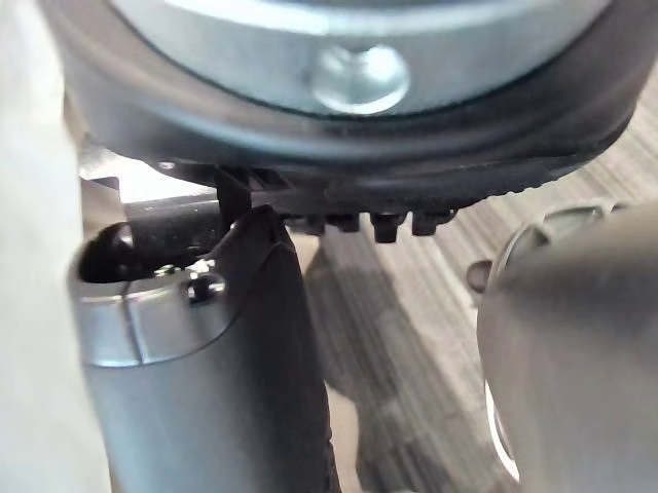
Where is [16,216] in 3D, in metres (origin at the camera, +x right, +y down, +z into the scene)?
(-0.172, -0.019, 0.165)

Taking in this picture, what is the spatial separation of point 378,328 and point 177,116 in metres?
0.65

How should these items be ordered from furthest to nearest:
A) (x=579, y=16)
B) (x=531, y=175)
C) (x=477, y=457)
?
(x=477, y=457) → (x=531, y=175) → (x=579, y=16)

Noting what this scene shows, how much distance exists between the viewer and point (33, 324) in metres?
0.15

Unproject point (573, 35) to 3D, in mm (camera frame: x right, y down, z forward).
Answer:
(35, -31, 44)

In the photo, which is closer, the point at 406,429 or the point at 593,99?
the point at 593,99

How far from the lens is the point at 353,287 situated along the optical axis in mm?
687

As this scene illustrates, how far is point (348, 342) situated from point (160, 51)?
674mm

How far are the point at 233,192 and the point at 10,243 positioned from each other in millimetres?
171

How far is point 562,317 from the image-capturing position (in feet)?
0.55

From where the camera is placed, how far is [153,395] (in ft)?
0.17

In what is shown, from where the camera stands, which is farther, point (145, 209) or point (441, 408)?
point (441, 408)

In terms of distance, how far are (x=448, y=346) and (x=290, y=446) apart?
60.3 centimetres

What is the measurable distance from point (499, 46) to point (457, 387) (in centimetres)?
65.3

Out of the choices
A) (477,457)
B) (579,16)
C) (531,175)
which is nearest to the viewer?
(579,16)

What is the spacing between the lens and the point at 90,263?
5.8cm

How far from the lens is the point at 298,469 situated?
68mm

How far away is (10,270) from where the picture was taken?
15.2 cm

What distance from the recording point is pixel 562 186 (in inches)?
22.93

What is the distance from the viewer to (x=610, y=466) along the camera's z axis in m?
0.13

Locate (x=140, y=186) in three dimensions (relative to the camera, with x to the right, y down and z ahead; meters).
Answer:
(-0.039, -0.013, 0.062)

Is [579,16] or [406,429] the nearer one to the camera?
[579,16]

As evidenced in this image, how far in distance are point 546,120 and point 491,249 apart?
1.992 ft
